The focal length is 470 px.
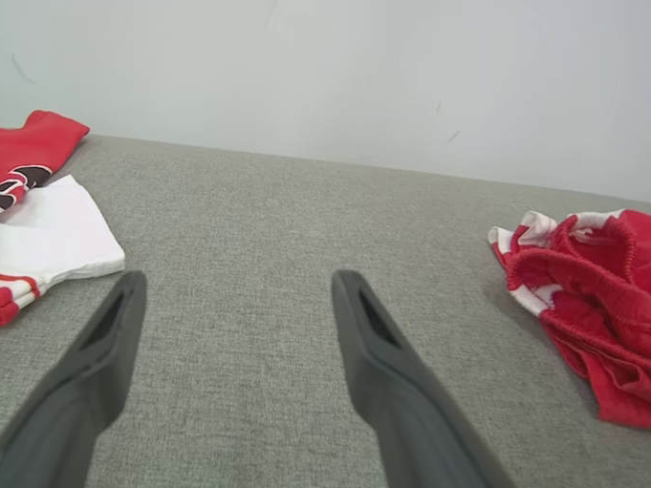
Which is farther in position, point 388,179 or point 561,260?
point 388,179

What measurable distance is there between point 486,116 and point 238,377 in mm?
539

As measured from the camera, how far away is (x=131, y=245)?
0.842 feet

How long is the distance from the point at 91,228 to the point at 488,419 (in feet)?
0.733

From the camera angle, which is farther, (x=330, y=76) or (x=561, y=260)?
(x=330, y=76)

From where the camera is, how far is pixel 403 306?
0.861 ft

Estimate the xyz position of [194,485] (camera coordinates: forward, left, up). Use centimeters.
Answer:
(16.2, 4.7, -8.7)

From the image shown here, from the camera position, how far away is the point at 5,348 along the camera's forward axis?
0.182m

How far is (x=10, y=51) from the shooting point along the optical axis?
0.490 metres

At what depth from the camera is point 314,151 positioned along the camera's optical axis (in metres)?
0.617

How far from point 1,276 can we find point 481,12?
568 mm

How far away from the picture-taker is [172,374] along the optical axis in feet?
0.633

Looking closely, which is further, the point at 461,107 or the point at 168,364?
the point at 461,107

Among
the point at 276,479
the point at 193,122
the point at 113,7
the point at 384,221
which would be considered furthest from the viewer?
the point at 193,122

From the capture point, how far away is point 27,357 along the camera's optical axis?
0.181m

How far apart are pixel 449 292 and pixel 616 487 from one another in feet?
0.371

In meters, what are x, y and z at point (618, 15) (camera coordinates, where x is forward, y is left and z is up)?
(0.595, -0.334, 0.264)

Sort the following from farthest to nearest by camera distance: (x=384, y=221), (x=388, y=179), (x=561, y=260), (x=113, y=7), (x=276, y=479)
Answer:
1. (x=113, y=7)
2. (x=388, y=179)
3. (x=384, y=221)
4. (x=561, y=260)
5. (x=276, y=479)

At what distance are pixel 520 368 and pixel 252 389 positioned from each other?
0.433 feet

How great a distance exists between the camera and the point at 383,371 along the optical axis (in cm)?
8.1

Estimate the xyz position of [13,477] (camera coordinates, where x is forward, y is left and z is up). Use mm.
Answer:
(53, 39, -30)

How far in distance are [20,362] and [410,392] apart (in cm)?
17.8

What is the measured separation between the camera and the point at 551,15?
0.583 m
